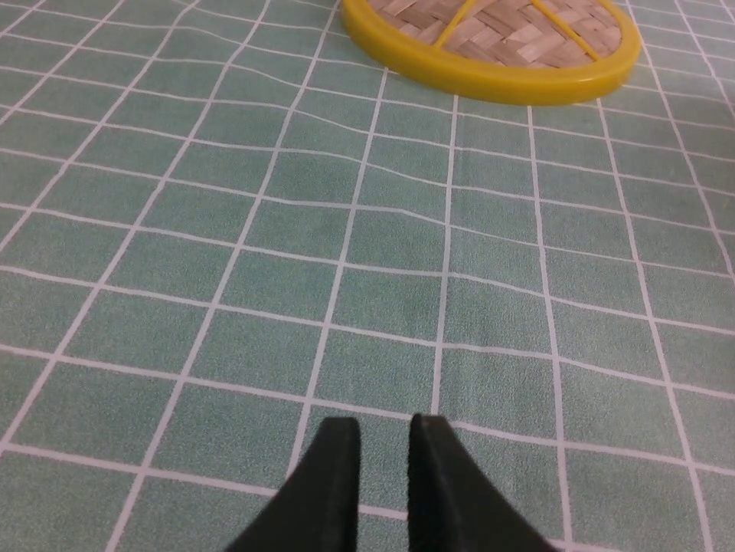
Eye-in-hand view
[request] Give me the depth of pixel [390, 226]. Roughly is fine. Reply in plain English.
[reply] The distance from the camera to pixel [390, 226] is 36 cm.
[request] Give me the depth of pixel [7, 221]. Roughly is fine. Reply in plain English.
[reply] The distance from the camera to pixel [7, 221] is 33 cm.
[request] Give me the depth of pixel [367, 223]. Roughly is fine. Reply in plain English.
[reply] The distance from the camera to pixel [367, 223] is 36 cm.
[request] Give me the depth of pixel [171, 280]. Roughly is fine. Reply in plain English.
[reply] The distance from the camera to pixel [171, 280] is 31 cm.
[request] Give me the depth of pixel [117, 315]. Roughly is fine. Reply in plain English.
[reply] The distance from the camera to pixel [117, 315] is 29 cm.
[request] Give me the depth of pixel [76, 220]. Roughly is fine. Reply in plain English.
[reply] The distance from the camera to pixel [76, 220] is 33 cm.
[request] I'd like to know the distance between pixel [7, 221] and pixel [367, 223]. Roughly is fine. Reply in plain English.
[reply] The Euclidean distance from pixel [7, 221] to pixel [367, 223] measures 17 cm.
